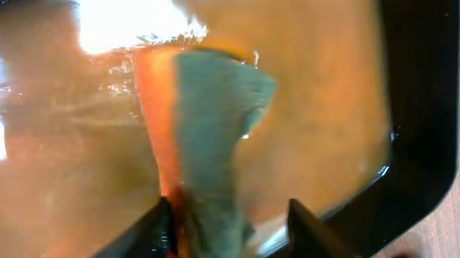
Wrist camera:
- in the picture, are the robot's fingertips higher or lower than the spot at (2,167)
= lower
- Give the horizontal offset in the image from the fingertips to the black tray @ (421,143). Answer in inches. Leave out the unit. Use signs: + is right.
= +4.8
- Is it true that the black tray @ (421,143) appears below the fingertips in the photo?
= no
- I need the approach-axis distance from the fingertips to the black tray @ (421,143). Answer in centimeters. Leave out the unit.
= 5.8
